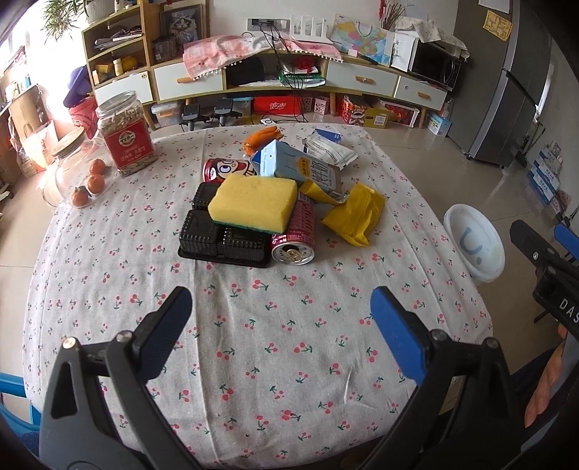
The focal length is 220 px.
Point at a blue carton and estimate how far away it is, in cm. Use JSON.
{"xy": [300, 171], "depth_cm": 27.2}
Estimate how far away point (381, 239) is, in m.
0.30
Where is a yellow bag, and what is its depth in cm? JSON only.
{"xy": [356, 213], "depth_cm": 28.9}
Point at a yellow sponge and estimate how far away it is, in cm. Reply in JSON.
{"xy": [253, 204], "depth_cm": 22.8}
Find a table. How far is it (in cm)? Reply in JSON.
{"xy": [253, 343], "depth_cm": 20.8}
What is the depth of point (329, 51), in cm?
89.8
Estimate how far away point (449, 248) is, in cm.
29.8
